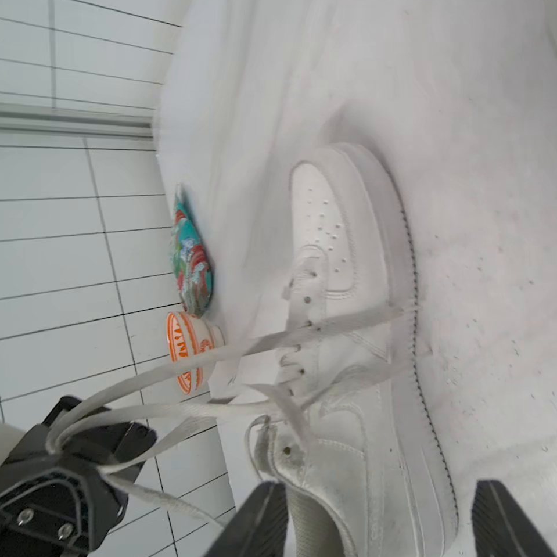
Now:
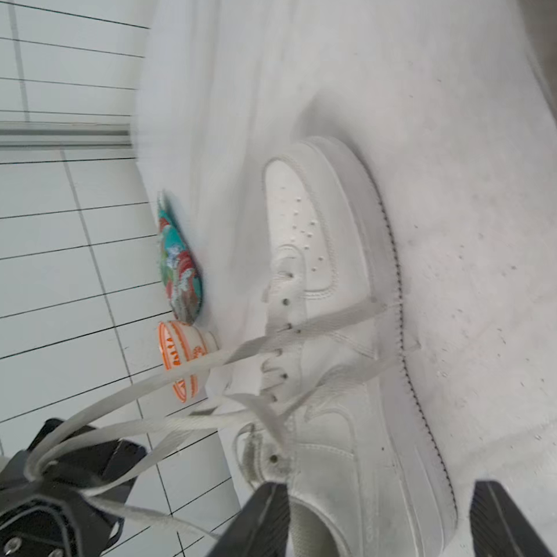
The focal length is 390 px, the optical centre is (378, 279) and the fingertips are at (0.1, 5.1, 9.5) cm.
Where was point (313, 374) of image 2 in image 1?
[329, 372]
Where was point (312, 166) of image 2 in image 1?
[340, 171]
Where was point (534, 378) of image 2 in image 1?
[545, 391]
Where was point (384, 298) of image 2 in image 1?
[401, 304]
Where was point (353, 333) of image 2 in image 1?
[369, 335]
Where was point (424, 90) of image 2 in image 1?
[454, 107]
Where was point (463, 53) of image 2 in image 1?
[495, 75]
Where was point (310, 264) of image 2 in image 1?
[333, 265]
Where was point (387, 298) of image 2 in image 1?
[404, 304]
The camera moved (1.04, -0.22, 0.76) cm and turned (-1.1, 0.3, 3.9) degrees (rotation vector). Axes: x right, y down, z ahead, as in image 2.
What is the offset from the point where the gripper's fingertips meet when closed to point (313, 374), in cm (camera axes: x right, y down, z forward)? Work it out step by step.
Match in image 1: (329, 372)
Lens distortion: small
With the camera's turn undone = (329, 372) rotated by (1.1, -0.3, -3.9) degrees = (333, 367)
Shift in x = 333 - 313 = 20 px
Pixels from centre = 333 - 378 = -45 px
Depth = (focal length * move right - pixels from centre * move ahead) / shift = (390 * 1.04 - (-45) * 0.76) / 20 = (405.6 - (-34.2)) / 20 = 439.8 / 20 = 22.0 cm
Right of the camera: about -3.7 cm
Down from the camera: about 5.0 cm
From the fingertips = (right, down, depth) - fingertips = (-3.7, 5.0, 22.0) - (0.1, 5.1, 9.5) = (-3.8, -0.1, 12.5) cm
Between the fingers? no
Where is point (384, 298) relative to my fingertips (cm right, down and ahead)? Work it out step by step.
Match in image 1: (401, 304)
Lens distortion: small
With the camera's turn undone = (401, 304) rotated by (1.1, -0.3, -3.9) degrees = (400, 295)
Shift in x = 400 - 384 = 16 px
Pixels from centre = 400 - 378 = 22 px
Depth = (focal length * move right - pixels from centre * move ahead) / shift = (390 * 1.04 - 22 * 0.76) / 16 = (405.6 - 16.72) / 16 = 388.88 / 16 = 24.3 cm
Right of the camera = (x - centre x) * depth / focal length = (384 - 378) * 24.3 / 390 = 0.4 cm
Down from the camera = (y - centre y) * depth / focal length = (298 - 279) * 24.3 / 390 = 1.2 cm
From the fingertips = (right, down, depth) - fingertips = (0.4, 1.2, 24.3) - (0.1, 5.1, 9.5) = (0.3, -3.9, 14.8) cm
Between the fingers? no
